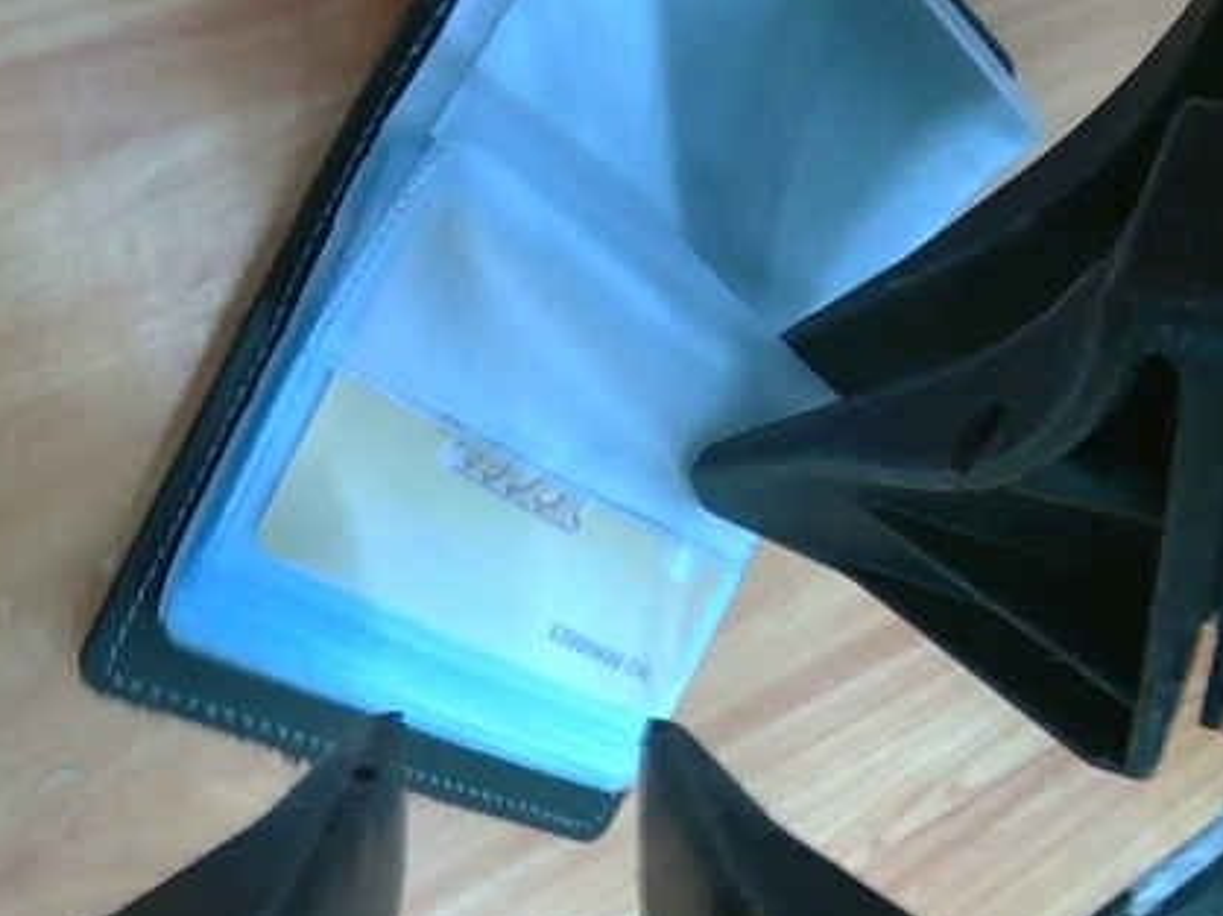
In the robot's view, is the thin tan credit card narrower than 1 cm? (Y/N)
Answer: N
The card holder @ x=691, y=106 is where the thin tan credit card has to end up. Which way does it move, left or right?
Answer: Right
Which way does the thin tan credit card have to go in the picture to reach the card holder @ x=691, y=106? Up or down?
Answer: Up
